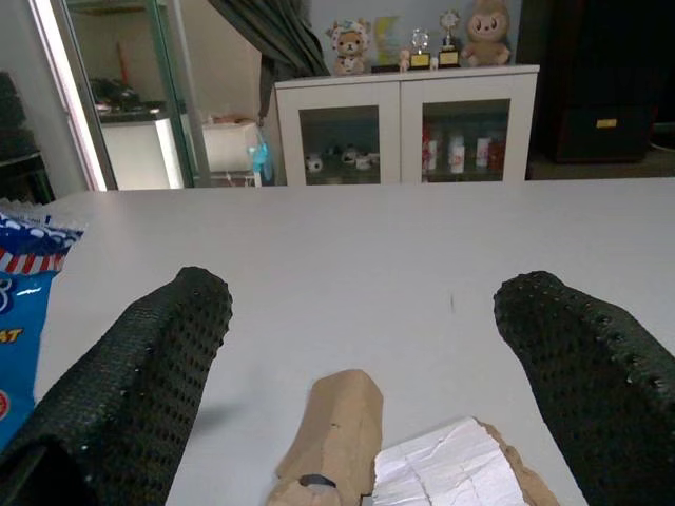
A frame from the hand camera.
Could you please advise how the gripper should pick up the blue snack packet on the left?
Please grip it gently by its crimped edge so that the packet isn't crushed or burst.
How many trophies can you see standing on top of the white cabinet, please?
There are two trophies on top of the cabinet.
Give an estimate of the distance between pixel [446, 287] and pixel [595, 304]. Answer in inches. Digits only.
12.2
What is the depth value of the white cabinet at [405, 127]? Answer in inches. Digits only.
43.6
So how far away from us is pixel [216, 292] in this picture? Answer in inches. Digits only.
3.8
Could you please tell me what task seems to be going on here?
The gripper seems to be positioned to pick up or clear torn pieces of cardboard from the table, though it isn't holding anything yet.
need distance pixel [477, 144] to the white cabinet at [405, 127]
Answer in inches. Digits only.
8.0
